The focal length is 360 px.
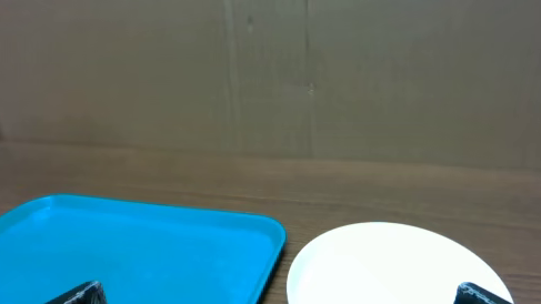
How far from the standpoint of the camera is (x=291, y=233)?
17.38 inches

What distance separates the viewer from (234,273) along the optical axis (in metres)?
0.38

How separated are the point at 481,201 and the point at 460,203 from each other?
0.03 m

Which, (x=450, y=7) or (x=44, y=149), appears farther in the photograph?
(x=44, y=149)

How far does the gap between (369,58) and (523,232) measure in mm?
324

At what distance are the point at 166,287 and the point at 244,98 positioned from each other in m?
0.39

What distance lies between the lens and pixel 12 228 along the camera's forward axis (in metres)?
0.51

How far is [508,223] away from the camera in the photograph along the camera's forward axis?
1.367ft

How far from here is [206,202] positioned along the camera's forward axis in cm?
53.6

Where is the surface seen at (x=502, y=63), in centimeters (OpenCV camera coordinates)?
(33.3, -12.6, 51.1)

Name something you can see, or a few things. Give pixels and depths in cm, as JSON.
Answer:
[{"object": "tray", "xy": [126, 260], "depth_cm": 41.6}, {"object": "plates", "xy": [393, 287], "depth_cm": 32.9}, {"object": "cardboard wall", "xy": [281, 60], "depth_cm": 62.1}]

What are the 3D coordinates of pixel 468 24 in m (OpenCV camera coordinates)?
(0.281, -0.180, 0.510)

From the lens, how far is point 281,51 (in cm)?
61.6

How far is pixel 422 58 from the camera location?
0.55 metres

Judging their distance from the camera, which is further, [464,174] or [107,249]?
[464,174]

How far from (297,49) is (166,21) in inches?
9.94

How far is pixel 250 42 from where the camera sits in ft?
2.06

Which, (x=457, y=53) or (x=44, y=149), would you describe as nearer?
(x=457, y=53)
